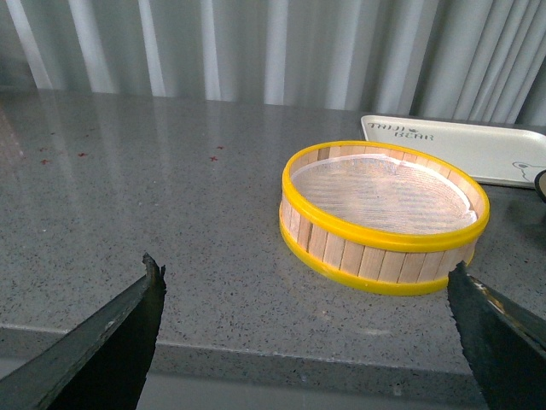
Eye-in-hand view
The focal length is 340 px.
left/right distance from the fingertips to the yellow-rimmed wooden steamer basket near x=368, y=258
[m]
=> 0.078 metres to the right
What advance is still needed to bring the fingertips level with the yellow-rimmed wooden steamer basket? [m]
=> 0.165 metres
